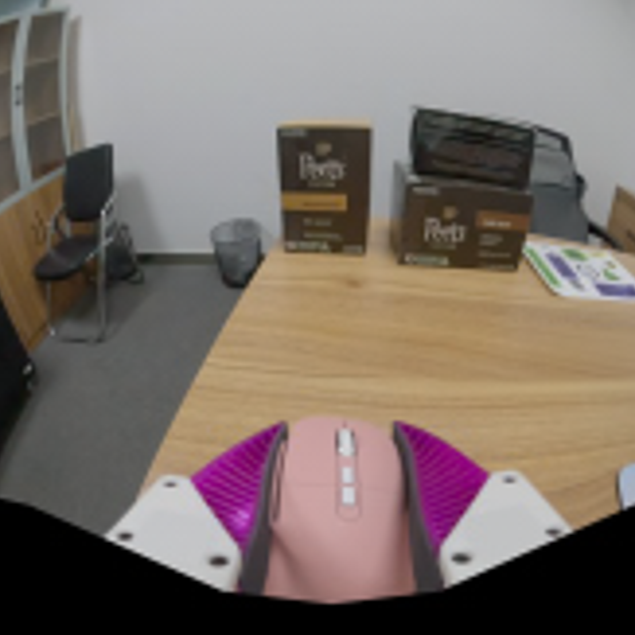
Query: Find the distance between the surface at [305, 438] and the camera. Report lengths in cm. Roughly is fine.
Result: About 13 cm.
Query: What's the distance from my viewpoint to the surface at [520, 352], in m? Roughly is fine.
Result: About 0.25 m.
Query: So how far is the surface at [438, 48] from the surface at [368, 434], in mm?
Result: About 1597 mm.
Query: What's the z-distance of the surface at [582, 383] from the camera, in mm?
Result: About 213 mm.
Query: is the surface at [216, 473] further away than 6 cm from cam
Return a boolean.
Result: True
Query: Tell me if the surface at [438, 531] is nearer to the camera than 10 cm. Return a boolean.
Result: True
